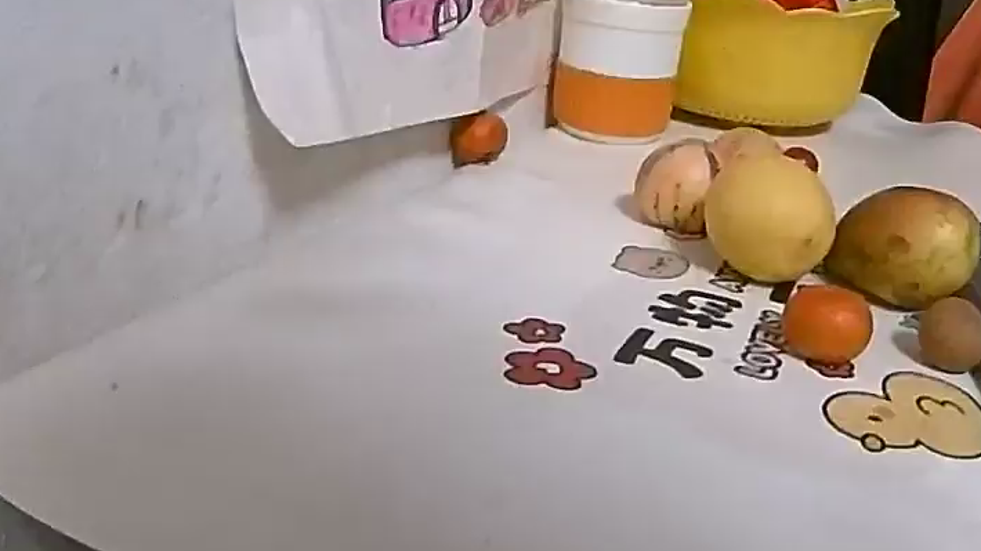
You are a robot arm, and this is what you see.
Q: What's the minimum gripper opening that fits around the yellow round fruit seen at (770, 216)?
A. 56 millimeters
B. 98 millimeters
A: A
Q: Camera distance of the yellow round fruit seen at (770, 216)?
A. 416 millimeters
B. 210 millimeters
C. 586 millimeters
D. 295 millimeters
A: A
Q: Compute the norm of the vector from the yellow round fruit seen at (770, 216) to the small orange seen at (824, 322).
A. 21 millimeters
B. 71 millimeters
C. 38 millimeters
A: B
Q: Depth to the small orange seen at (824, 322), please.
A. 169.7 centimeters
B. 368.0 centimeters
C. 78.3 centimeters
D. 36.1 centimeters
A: D
